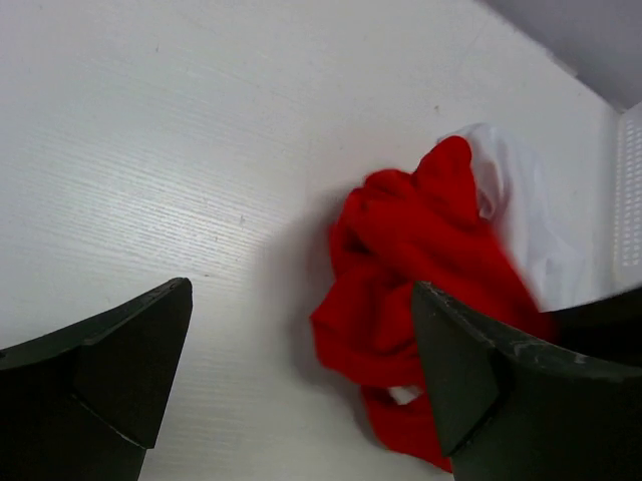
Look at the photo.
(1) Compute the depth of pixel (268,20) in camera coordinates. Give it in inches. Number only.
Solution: 13.6
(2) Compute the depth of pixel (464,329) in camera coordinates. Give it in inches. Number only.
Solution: 3.8
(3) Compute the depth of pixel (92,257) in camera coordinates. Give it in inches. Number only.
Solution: 10.4
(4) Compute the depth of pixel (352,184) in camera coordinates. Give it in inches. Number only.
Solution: 14.5
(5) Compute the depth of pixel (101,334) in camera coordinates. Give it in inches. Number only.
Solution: 3.6
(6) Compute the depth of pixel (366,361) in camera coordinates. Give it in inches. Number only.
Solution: 11.4
